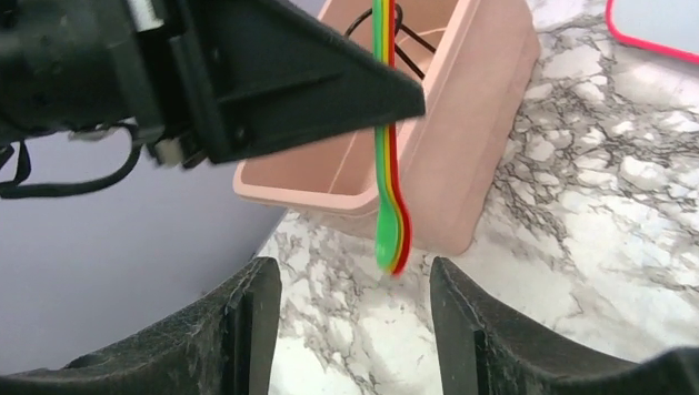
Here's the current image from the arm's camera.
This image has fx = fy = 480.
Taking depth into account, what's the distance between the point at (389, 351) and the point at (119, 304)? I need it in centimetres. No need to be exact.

About 40 cm apart.

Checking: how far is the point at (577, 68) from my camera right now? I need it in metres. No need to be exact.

0.45 m.

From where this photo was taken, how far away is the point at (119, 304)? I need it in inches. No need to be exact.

Roughly 25 in.

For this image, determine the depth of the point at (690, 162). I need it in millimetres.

Its depth is about 337 mm.

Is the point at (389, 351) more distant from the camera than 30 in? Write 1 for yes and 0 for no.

0

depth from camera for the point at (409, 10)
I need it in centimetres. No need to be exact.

It's 54 cm away.

